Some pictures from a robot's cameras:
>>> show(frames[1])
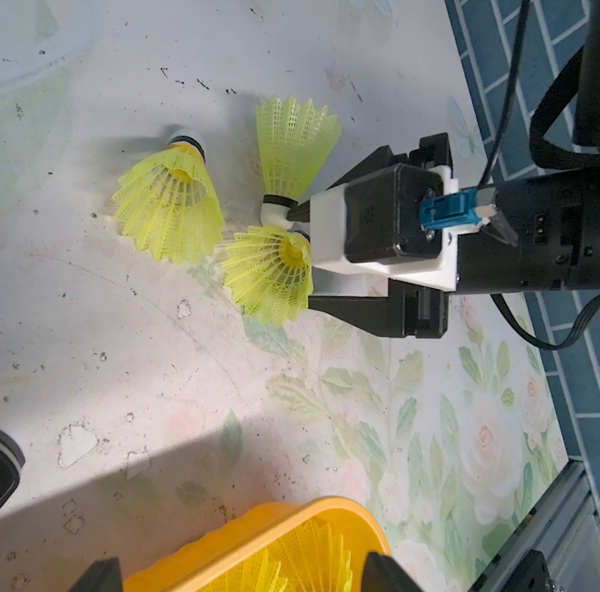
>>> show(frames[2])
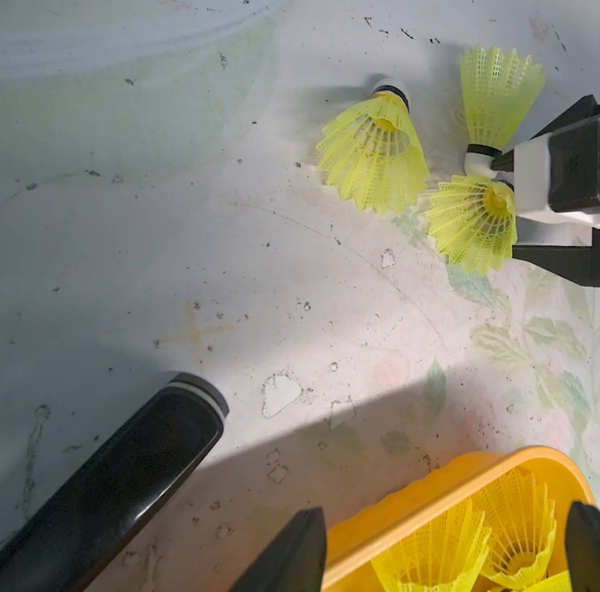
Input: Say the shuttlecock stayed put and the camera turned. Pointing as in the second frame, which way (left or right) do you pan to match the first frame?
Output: Right.
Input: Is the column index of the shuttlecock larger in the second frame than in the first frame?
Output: Yes.
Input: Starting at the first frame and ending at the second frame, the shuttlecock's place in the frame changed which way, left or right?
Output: Right.
